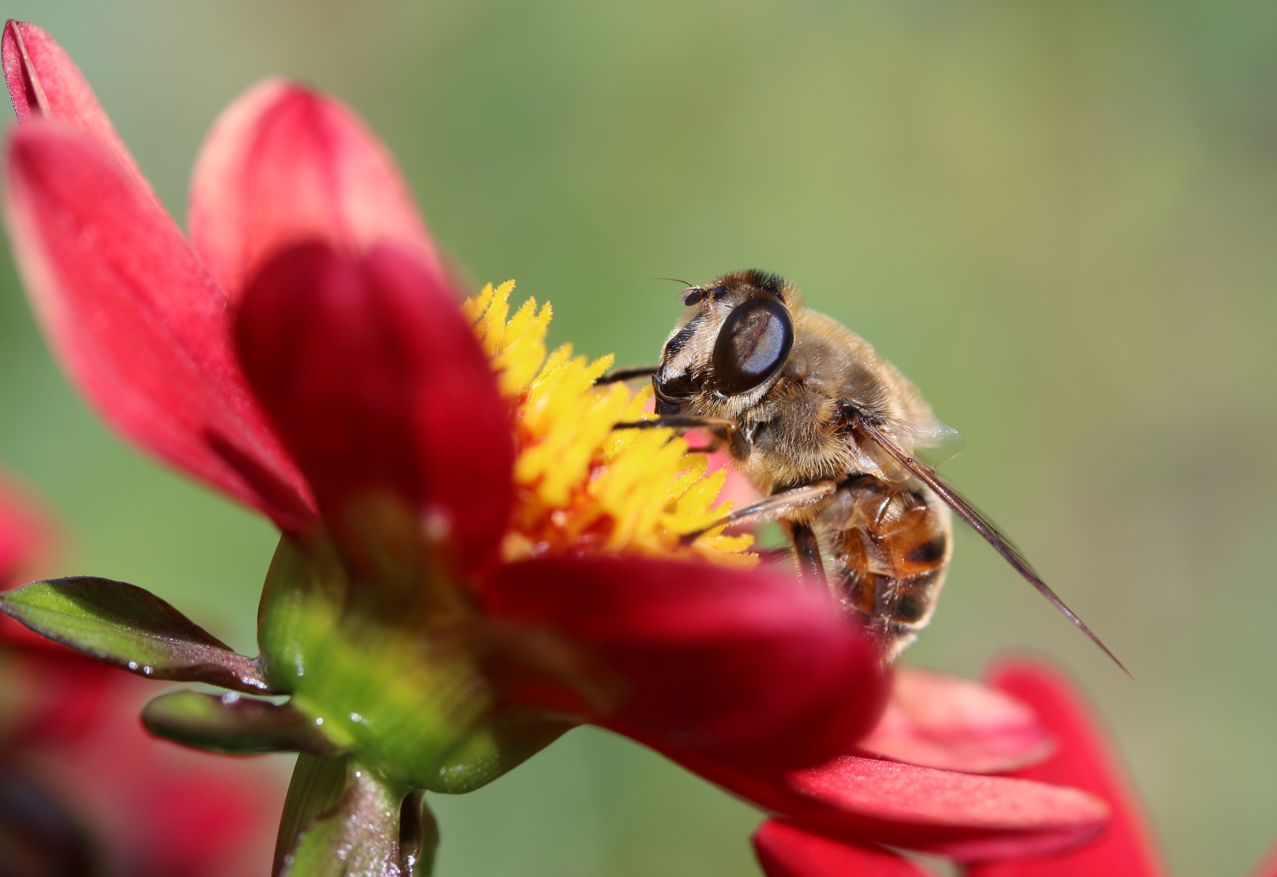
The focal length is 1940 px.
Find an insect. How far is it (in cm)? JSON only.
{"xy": [825, 447], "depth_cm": 5.8}
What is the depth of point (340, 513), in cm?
4.1
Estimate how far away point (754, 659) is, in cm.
3.9
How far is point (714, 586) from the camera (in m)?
0.04
